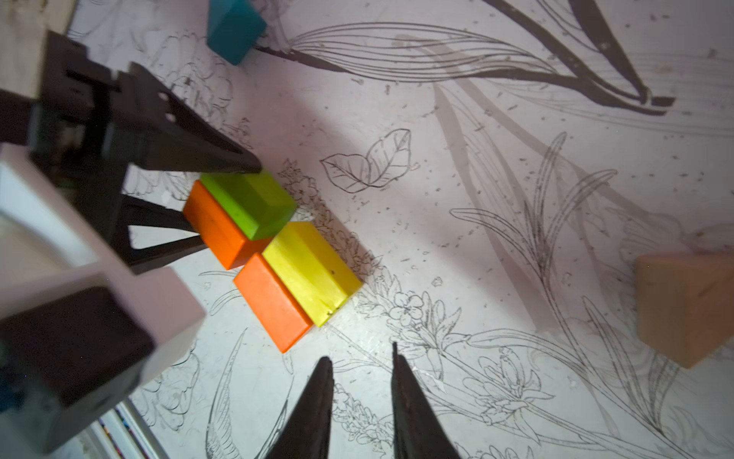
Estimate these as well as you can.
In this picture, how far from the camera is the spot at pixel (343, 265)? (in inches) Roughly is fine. 7 in
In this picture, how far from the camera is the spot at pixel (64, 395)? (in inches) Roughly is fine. 3 in
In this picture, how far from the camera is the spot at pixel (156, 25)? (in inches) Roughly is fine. 10 in
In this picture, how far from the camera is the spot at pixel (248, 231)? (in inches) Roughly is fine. 7 in
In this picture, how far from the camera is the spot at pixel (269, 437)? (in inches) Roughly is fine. 8 in
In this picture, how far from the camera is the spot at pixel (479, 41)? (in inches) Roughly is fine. 6 in
